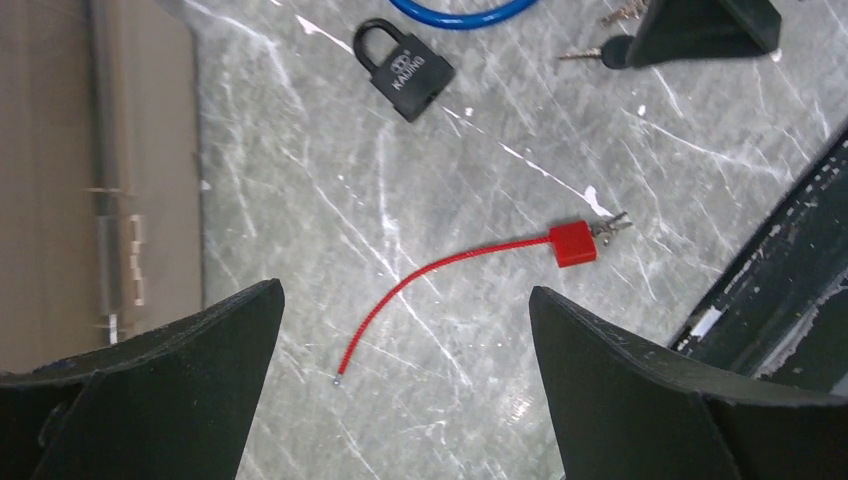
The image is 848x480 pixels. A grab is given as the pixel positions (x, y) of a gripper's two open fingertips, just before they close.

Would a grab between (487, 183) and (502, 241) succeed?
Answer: No

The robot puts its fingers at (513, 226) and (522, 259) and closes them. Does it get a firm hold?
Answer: Yes

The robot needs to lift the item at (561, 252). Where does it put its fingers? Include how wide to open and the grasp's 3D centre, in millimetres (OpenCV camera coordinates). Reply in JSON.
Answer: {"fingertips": [[518, 228], [526, 257]], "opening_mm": 26, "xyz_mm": [86, 0, 375]}

